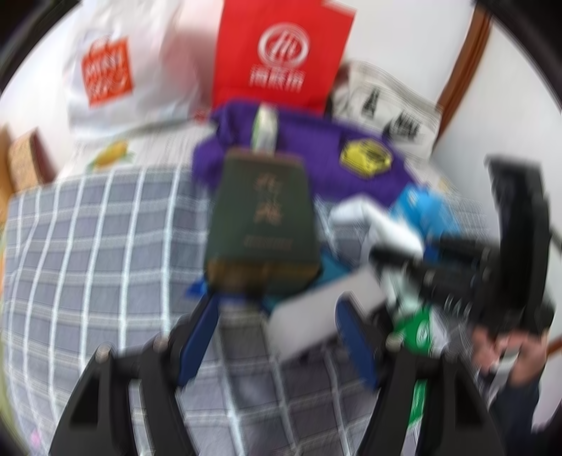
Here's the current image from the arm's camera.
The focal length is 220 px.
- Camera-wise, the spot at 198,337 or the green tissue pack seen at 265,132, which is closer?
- The spot at 198,337
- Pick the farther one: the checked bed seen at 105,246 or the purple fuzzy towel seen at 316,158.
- The purple fuzzy towel
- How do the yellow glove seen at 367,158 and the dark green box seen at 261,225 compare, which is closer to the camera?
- The dark green box
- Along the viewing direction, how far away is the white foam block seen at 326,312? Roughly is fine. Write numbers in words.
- Five inches
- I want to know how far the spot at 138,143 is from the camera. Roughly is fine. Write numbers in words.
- Ten inches
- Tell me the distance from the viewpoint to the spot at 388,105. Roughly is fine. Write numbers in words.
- Fourteen inches
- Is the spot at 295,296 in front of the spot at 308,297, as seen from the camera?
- No
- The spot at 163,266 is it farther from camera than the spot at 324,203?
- No
